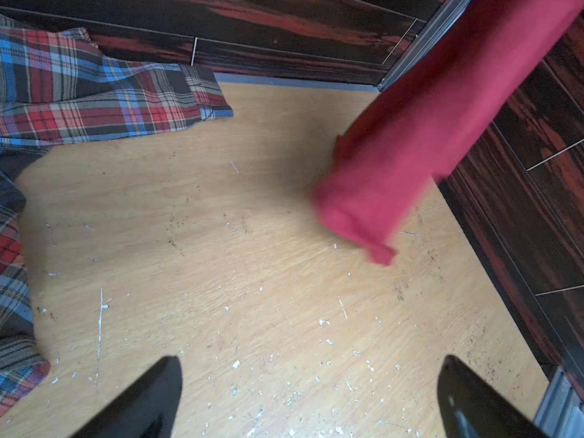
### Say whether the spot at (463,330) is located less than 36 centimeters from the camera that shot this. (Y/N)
N

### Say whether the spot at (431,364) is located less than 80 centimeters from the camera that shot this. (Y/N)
Y

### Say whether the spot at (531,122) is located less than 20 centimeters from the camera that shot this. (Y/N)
N

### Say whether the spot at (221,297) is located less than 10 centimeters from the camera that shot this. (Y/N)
N

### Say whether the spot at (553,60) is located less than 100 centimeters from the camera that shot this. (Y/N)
Y

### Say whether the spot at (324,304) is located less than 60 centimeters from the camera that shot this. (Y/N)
Y

